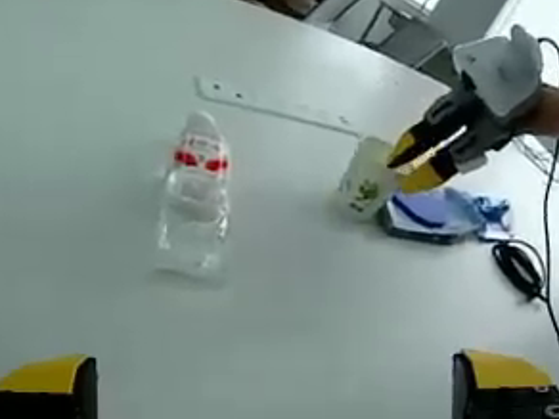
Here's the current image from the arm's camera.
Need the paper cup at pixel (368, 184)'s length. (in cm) 9.1 cm, roughly.
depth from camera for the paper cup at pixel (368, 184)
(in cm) It's 44.0 cm away.
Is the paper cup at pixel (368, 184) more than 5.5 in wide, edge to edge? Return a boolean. false
